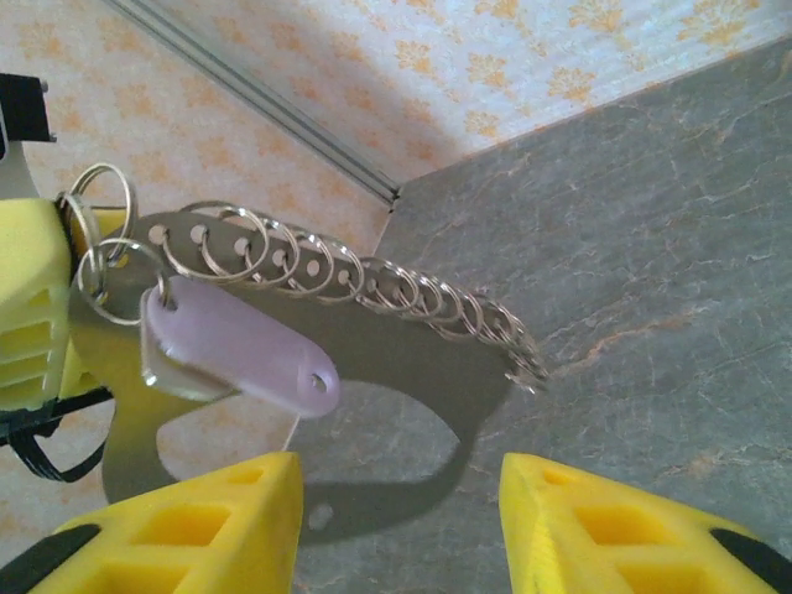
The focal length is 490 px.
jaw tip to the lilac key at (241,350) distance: 4 centimeters.
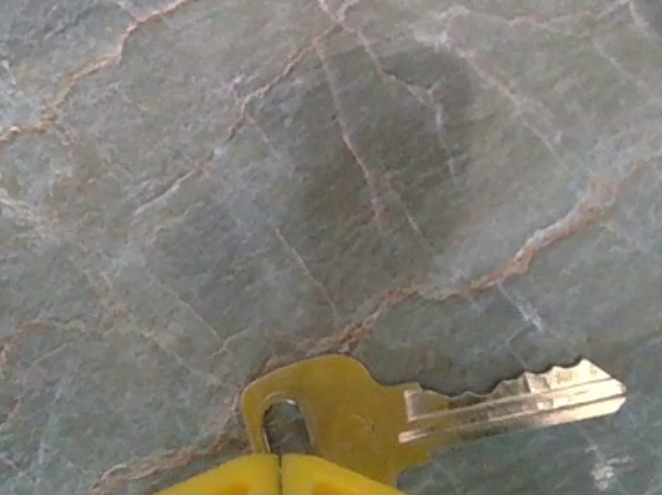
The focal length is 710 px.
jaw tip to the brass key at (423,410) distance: 2 centimeters.
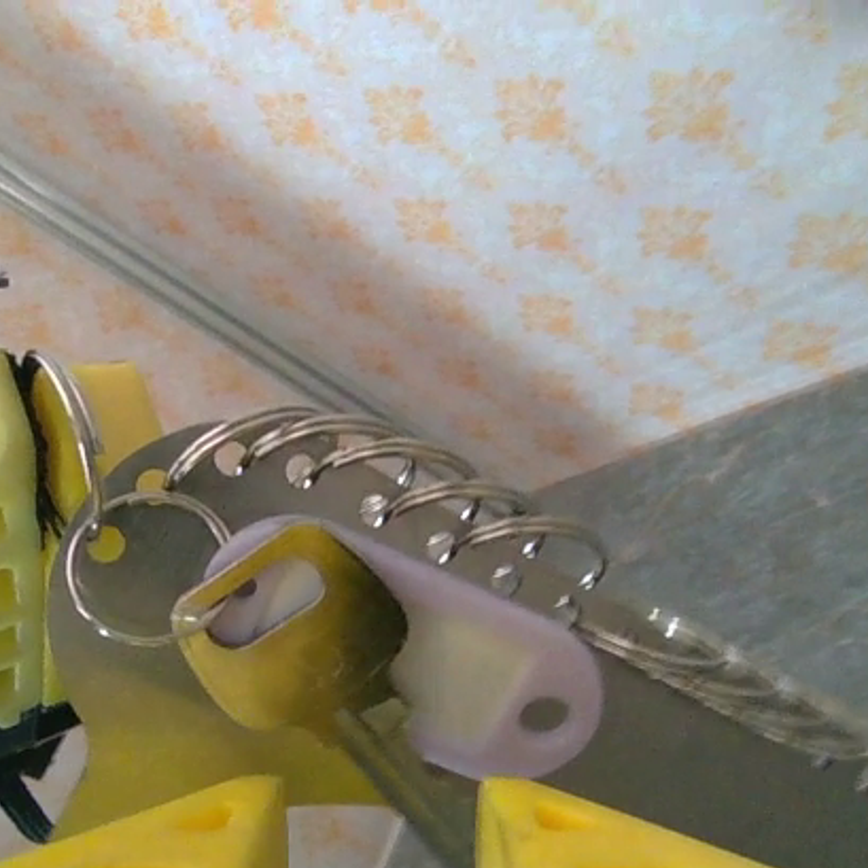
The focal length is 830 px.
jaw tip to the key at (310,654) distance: 2 centimeters.
